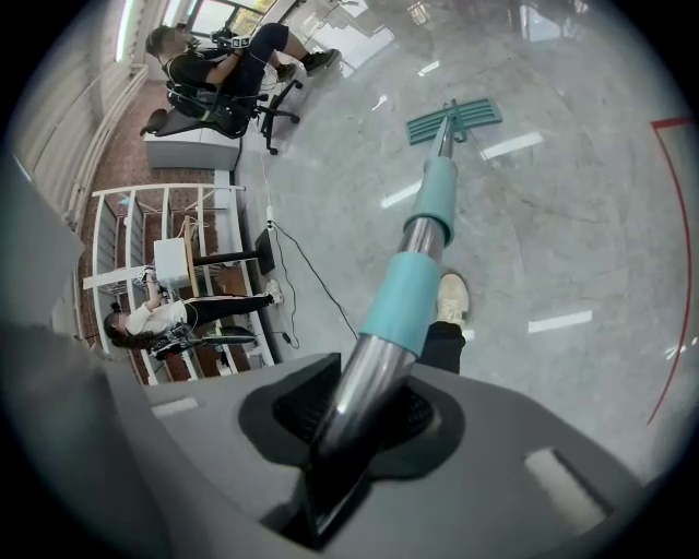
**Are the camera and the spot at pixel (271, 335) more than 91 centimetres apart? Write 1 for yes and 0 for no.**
1

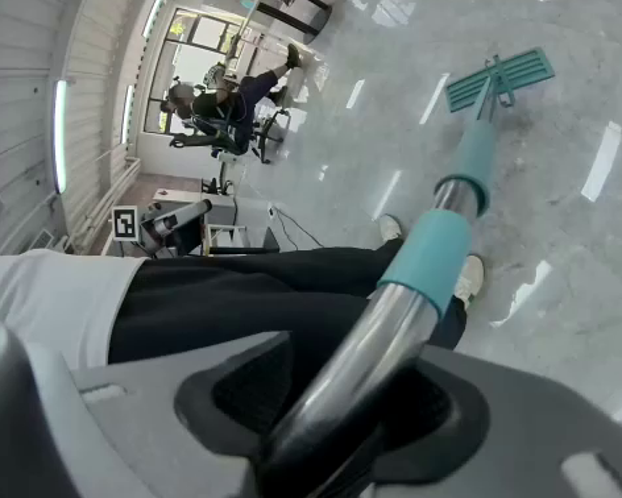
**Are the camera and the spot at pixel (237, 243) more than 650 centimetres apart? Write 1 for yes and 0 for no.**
0

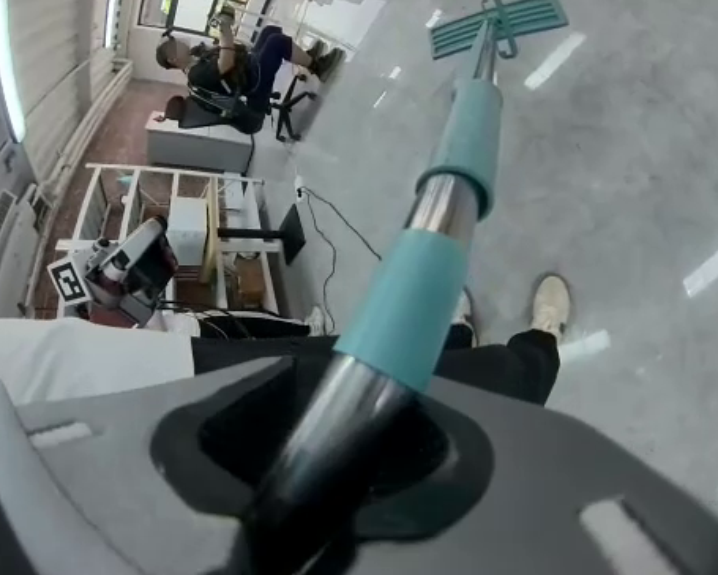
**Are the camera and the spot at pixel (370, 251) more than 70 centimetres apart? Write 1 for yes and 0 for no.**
1

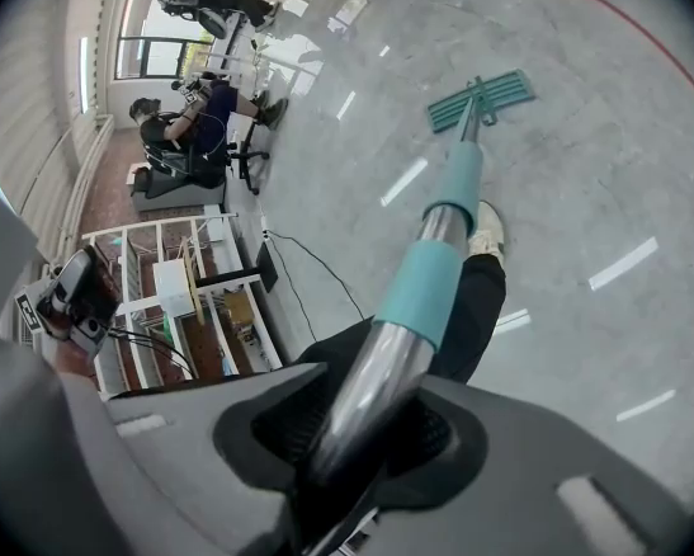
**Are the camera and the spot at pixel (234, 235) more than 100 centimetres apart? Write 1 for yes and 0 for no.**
1

